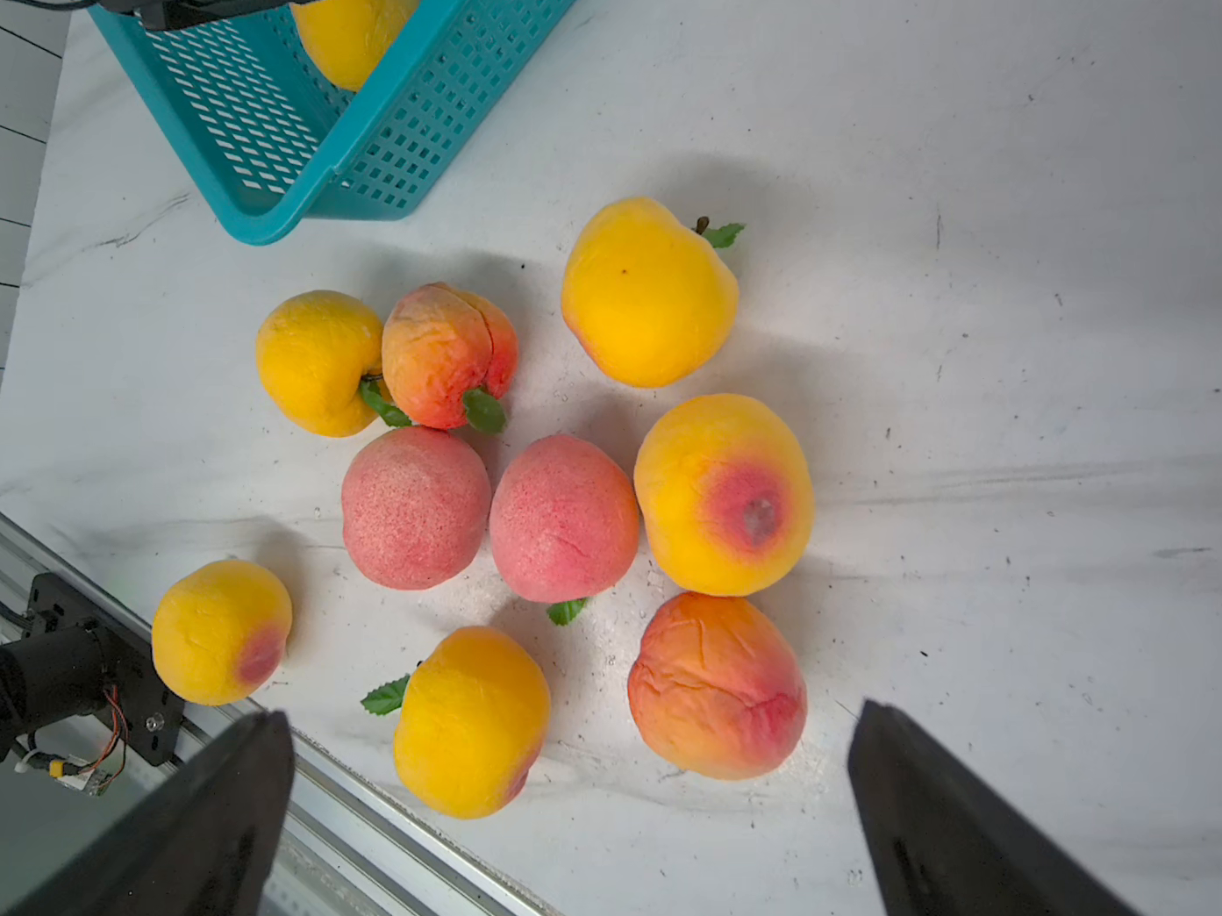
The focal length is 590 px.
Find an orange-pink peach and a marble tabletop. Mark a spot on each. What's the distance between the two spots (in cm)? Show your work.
Orange-pink peach: at (717, 686), depth ≈ 22.8 cm
Marble tabletop: at (1021, 339), depth ≈ 24.5 cm
Difference in the image plane ≈ 18.3 cm
Depth difference = 24.5 - 22.8 = 1.7 cm
Distance = sqrt(difference in the image plane^2 + depth difference^2) = sqrt(18.3^2 + 1.7^2) = 18.4 cm
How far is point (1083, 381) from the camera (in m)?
0.237
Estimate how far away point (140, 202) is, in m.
0.482
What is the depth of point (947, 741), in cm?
25.1
